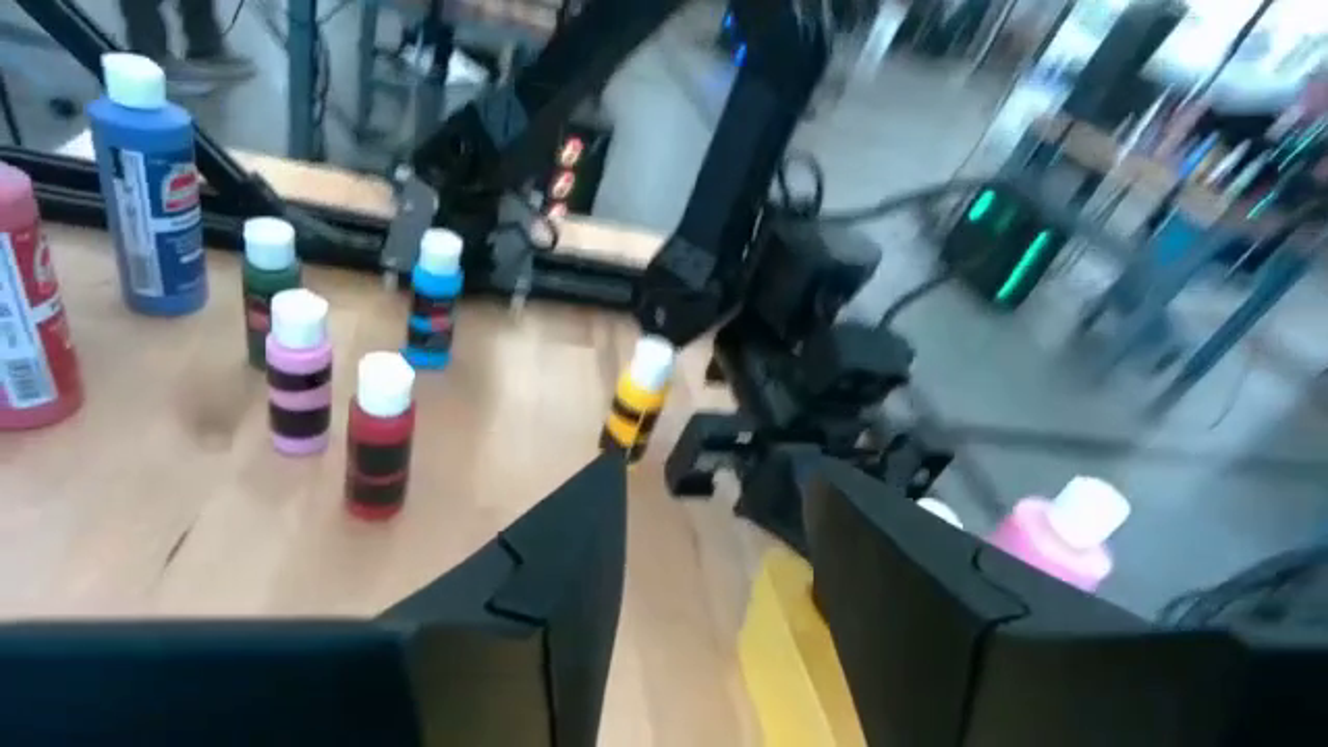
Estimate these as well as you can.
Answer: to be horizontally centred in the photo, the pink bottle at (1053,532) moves left.
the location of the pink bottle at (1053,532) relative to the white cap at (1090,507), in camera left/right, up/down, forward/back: 0.5 inches to the left, 0.5 inches down and 0.4 inches forward
